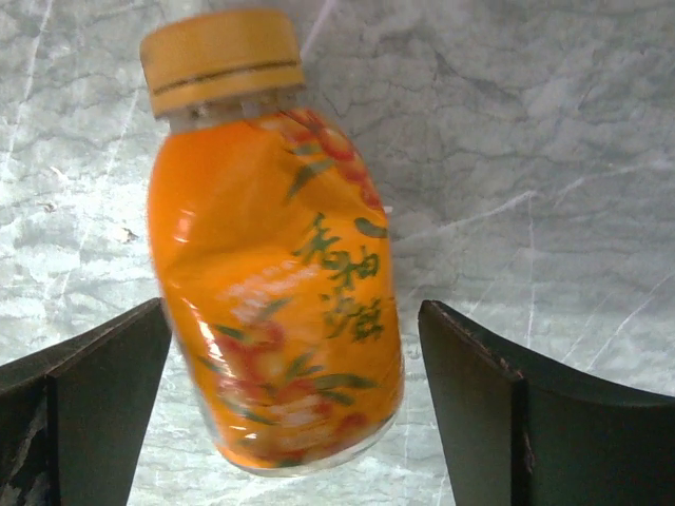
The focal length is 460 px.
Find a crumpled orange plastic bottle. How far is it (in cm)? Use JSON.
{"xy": [269, 221], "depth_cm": 10.6}
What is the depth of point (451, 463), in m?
0.116
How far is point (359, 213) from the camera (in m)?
0.114
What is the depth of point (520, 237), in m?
0.151
